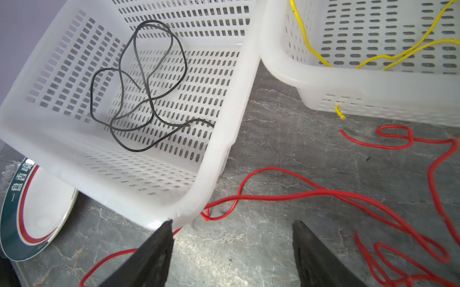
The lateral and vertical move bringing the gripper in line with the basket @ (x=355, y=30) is 153 mm to the right and 109 mm up.
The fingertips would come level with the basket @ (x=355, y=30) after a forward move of 168 mm.
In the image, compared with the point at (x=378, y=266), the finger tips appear higher.
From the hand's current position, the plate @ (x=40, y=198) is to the left.
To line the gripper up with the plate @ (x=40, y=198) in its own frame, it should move 349 mm to the left and 139 mm down.
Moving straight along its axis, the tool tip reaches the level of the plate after 159 mm.
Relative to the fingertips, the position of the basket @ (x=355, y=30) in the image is higher.
